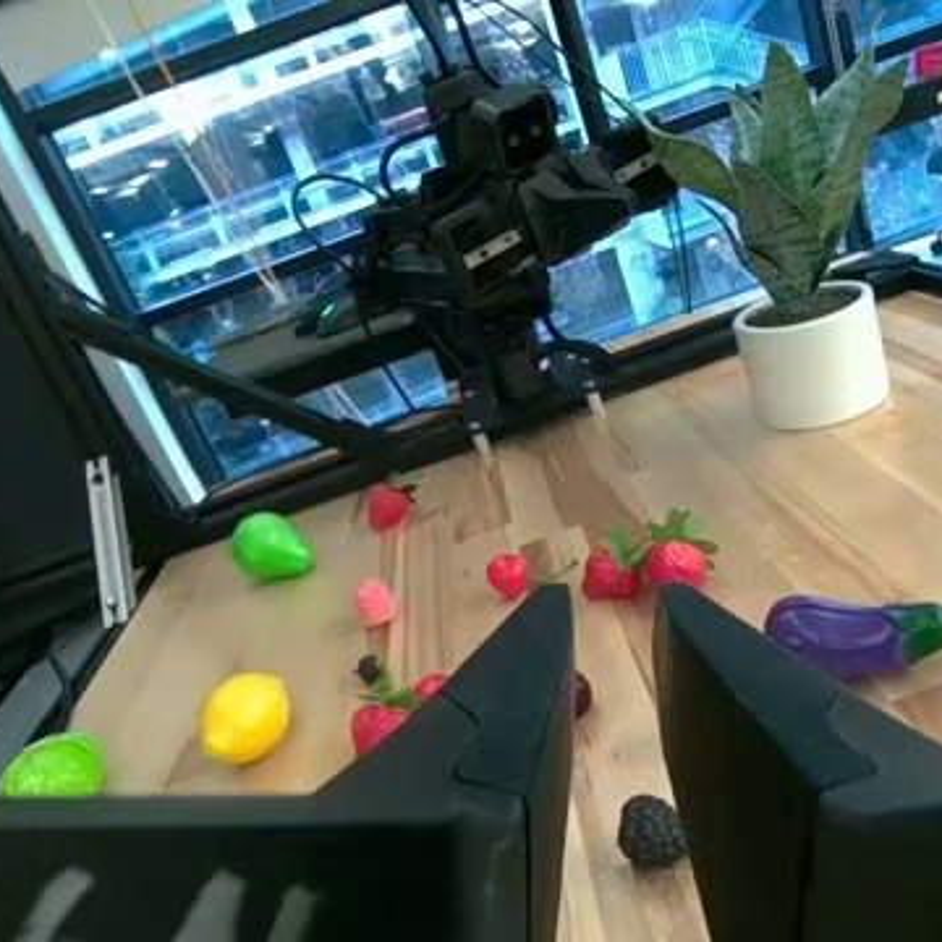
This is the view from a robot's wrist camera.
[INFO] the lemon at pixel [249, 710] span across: 4.4 centimetres.
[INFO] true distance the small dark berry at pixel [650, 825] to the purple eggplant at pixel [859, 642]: 11.1 centimetres.
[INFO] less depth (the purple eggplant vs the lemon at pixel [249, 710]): The purple eggplant.
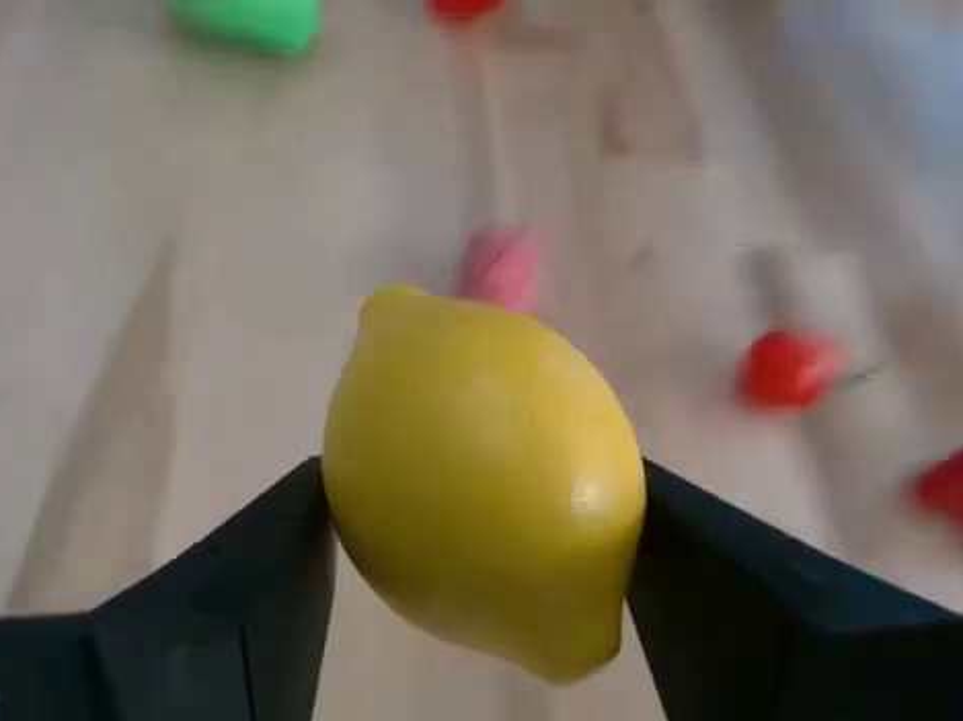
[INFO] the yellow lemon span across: 4.1 centimetres.
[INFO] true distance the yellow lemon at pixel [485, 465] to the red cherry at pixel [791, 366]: 15.3 centimetres.
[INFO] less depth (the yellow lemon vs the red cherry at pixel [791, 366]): The yellow lemon.
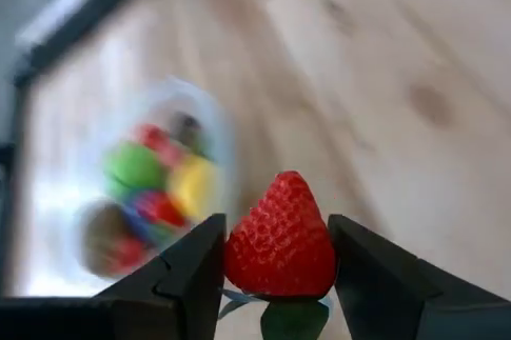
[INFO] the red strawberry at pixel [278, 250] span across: 2.7 centimetres.
